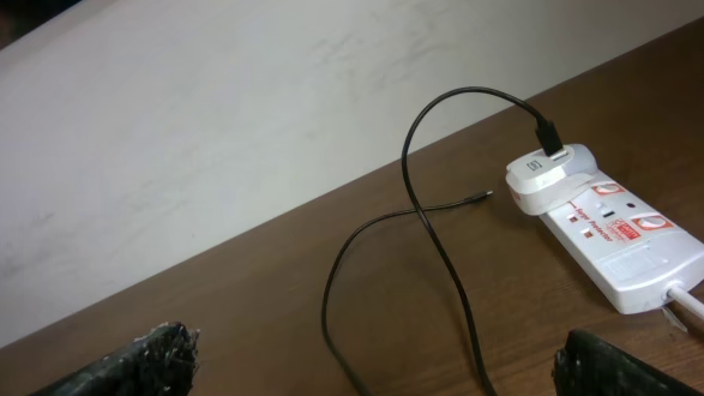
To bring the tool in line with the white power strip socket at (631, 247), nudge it right.
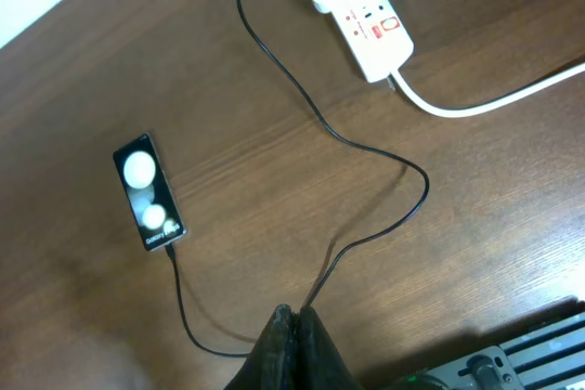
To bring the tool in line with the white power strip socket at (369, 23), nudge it right.
